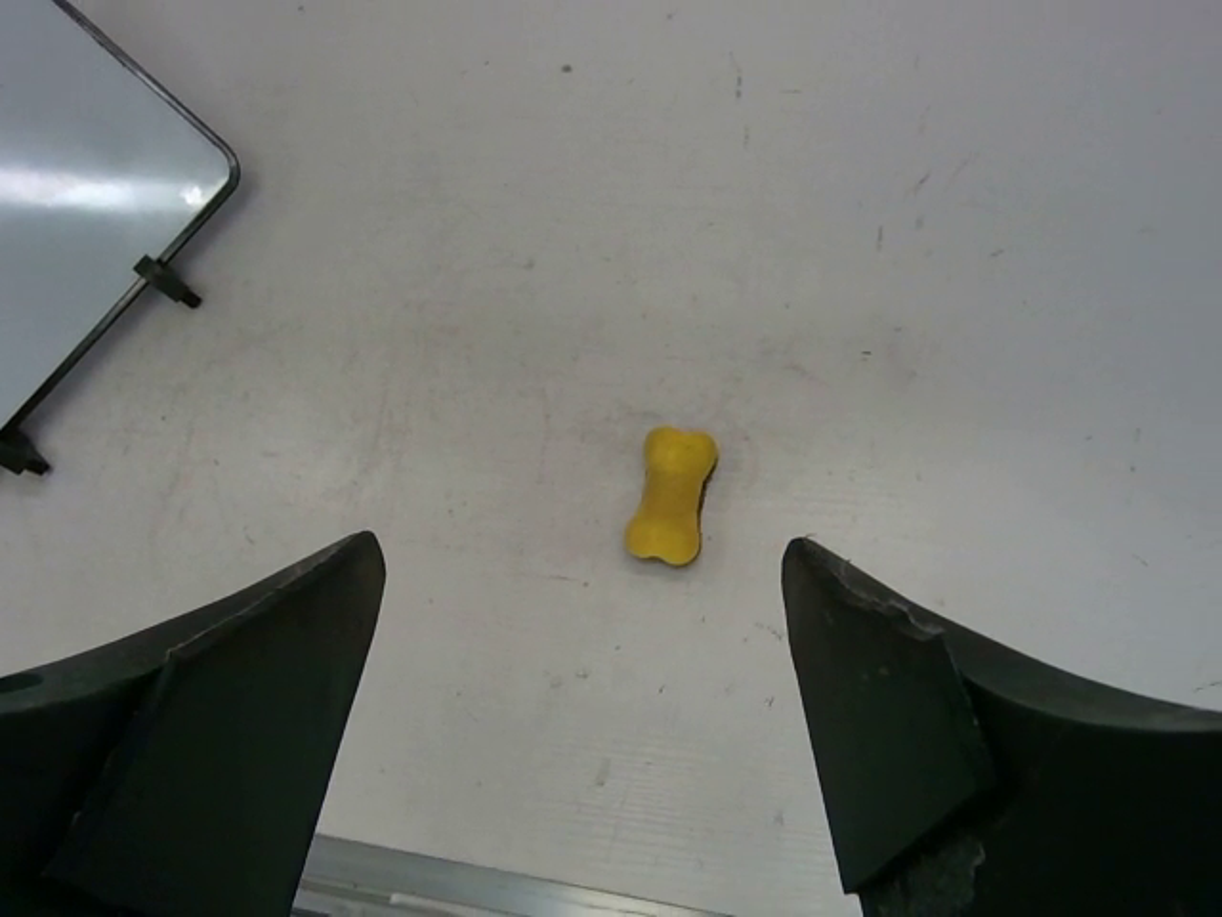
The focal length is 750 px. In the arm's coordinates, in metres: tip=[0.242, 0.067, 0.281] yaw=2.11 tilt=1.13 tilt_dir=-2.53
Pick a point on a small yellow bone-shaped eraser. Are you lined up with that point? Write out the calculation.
Small yellow bone-shaped eraser: pixel (663, 530)
Where the gripper would land if lowered vertically: (681, 616)
Offset right in the image ≈ -0.007 m
Offset up in the image ≈ 0.044 m
Image right, in the arm's axes = (cos(yaw), sin(yaw)) = (cos(2.11), sin(2.11)) = (-0.513, 0.858)
Image up, in the arm's axes = (-sin(yaw), cos(yaw)) = (-0.858, -0.513)
Move = offset right × image right + offset up × image up = -0.007 × (-0.513, 0.858) + 0.044 × (-0.858, -0.513) = (-0.034, -0.029) m
Target = tip + move = (0.242, 0.067) + (-0.034, -0.029) = (0.208, 0.038) m
Distance to move = √((-0.034)² + (-0.029)²) = 0.045 m
Lined up (within 0.02 m)? 0.045 ≥ 0.02, so no
